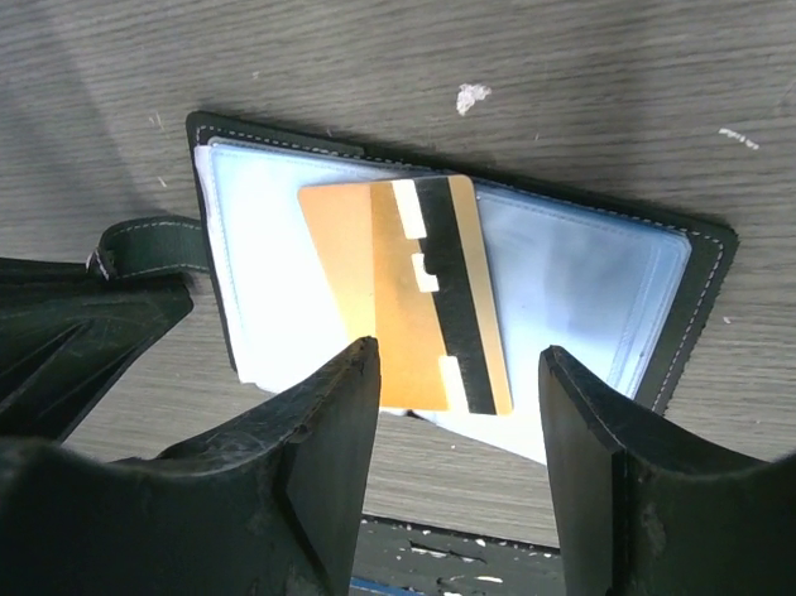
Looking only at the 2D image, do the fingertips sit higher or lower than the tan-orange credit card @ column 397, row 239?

lower

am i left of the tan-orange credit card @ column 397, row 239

no

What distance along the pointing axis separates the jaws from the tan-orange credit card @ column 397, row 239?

3.0 cm

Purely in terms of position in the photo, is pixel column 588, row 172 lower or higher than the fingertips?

higher

